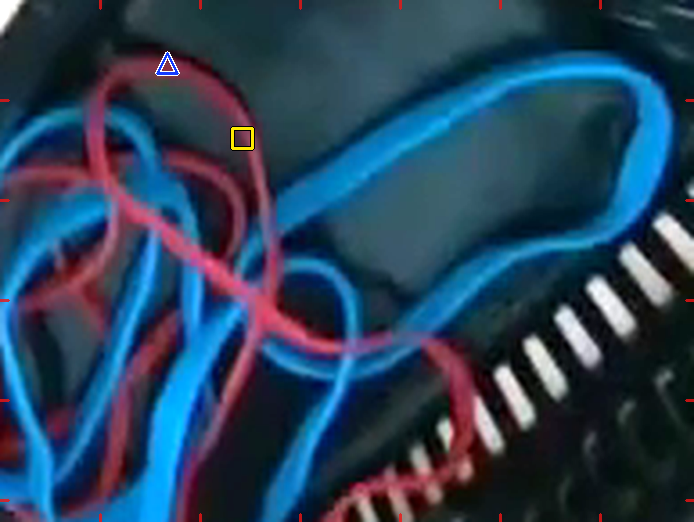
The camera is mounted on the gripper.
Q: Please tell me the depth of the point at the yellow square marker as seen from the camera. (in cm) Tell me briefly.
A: About 18.6 cm from the camera.
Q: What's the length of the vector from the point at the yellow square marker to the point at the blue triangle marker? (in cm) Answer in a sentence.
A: They're about 1.8 cm apart.
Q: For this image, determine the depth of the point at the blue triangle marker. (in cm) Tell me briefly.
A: 17.7 cm, roughly.
